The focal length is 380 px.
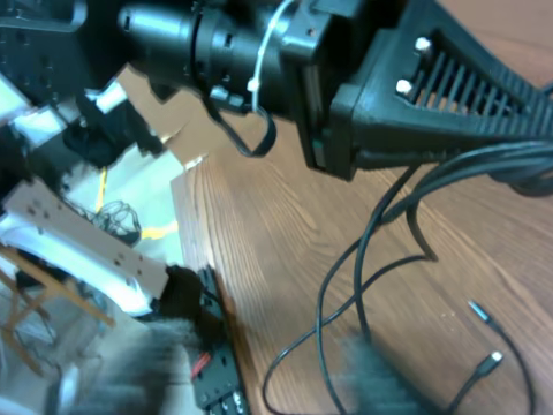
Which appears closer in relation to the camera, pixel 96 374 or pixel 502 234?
pixel 502 234

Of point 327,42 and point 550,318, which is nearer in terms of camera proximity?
point 327,42

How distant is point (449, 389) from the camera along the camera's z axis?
1.335 ft

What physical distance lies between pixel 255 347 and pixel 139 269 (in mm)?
215

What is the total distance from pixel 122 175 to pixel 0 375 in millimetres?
1849

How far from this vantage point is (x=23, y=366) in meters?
2.124

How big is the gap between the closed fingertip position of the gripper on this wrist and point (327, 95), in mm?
94

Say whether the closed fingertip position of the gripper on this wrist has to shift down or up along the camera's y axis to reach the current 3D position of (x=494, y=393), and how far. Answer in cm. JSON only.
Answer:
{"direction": "down", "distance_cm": 15.7}

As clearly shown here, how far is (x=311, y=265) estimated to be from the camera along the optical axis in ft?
1.987

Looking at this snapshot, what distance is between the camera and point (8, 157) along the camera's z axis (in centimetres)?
36.1

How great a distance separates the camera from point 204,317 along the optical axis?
1.740 ft

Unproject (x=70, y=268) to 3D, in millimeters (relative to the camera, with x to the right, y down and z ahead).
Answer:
(-227, 67, 406)

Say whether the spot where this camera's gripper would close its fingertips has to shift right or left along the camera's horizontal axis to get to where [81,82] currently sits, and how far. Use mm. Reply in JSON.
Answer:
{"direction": "left", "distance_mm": 99}

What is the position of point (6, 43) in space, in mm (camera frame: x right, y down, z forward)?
(-136, -83, 184)

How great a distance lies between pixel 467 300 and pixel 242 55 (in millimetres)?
428

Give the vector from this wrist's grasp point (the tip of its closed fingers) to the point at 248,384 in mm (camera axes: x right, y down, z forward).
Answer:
(-37, 210, 421)

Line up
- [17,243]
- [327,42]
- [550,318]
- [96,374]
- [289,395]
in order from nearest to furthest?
[327,42] < [17,243] < [550,318] < [289,395] < [96,374]

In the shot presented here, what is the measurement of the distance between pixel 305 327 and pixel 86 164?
402.4cm

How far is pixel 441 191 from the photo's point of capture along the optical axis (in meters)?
0.587

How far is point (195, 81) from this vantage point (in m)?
0.180

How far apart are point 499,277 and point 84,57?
0.491 metres

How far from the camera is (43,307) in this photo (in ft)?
7.977

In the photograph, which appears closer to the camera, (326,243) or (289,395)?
(289,395)

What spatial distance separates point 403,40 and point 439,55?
0.059ft

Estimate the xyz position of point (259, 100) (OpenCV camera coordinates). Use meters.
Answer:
(-0.008, -0.049, 0.170)

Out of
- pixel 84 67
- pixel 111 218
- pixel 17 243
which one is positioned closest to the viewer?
pixel 84 67

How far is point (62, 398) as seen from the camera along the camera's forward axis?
5.988 feet
